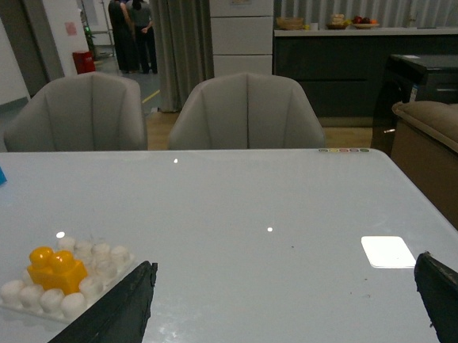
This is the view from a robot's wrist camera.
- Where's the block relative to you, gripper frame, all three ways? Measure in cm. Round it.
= 25 left, 22 down, 22 forward
